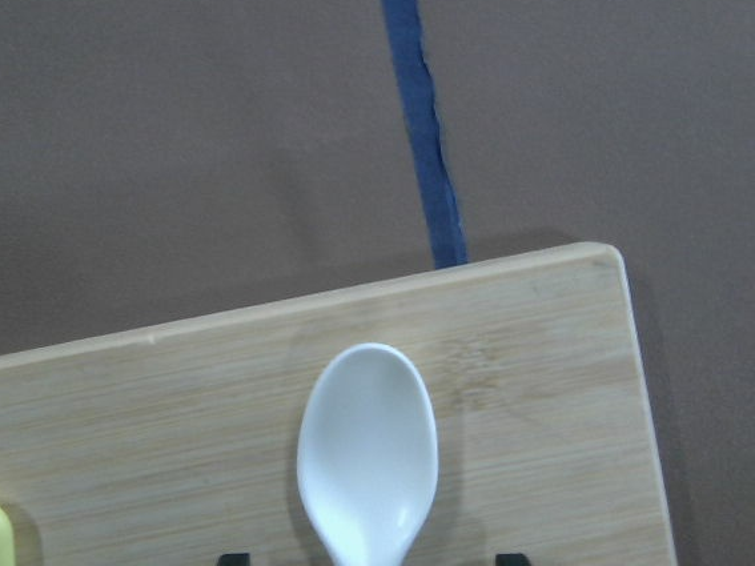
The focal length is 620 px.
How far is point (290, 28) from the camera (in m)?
0.169
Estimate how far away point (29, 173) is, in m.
0.169
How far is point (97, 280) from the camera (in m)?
0.169
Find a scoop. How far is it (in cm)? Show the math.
Location: (369, 440)
Opposite edges: (297, 454), (437, 454)
Size in the image = 437 − 297 = 140 px
Actual size ≈ 3.3 cm
Depth = focal length × actual size ÷ size in the image = 620 × 3.3 ÷ 140 = 14.6 cm
